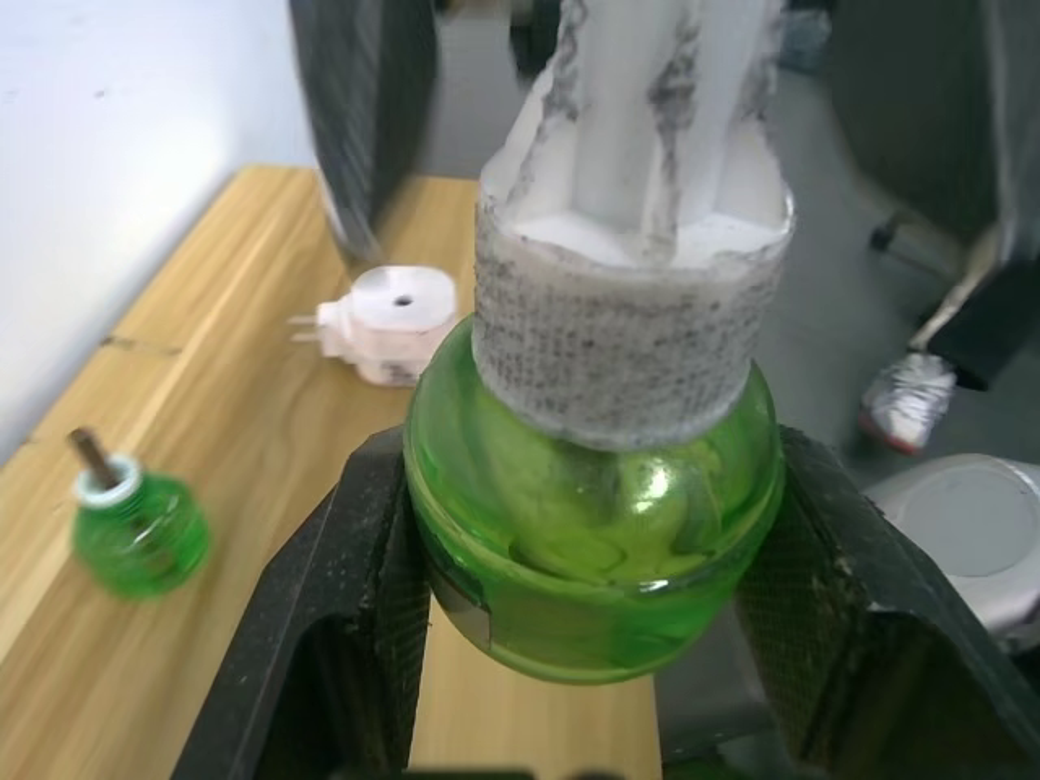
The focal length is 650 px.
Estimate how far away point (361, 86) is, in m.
0.07
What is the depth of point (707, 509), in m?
0.06
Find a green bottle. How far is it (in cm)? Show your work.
Location: (138, 532)
Opposite edges: (97, 577), (150, 473)
Size in pixels = sqrt((150 - 97)^2 + (577 - 473)^2) = 117 px
Physical size: about 4.4 cm
Depth = focal length * physical size / size in pixels = 650 * 4.4 / 117 = 24.4 cm
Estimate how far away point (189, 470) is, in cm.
29.6
